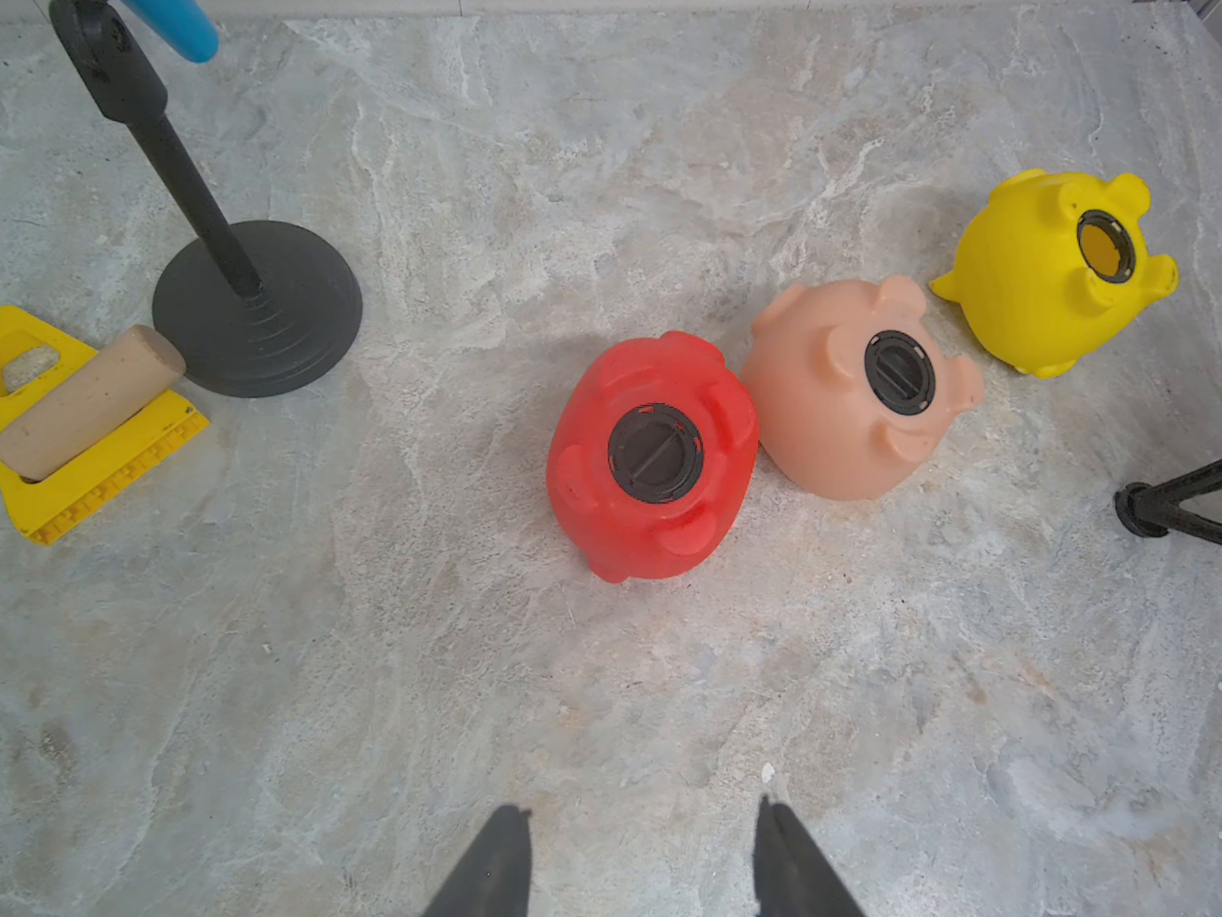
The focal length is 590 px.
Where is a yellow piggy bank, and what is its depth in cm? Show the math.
Pixel: (1052, 277)
Edge pixels: (999, 185), (1113, 336)
Apparent size = √((1113 − 999)² + (336 − 185)²) = 189 px
True size ≈ 11.7 cm
Depth = focal length × true size ÷ apparent size = 590 × 11.7 ÷ 189 = 36.5 cm
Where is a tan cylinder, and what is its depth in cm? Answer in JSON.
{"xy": [134, 366], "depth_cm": 29.6}
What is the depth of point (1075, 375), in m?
0.428
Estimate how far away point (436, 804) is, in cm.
28.7
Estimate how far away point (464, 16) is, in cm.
49.0
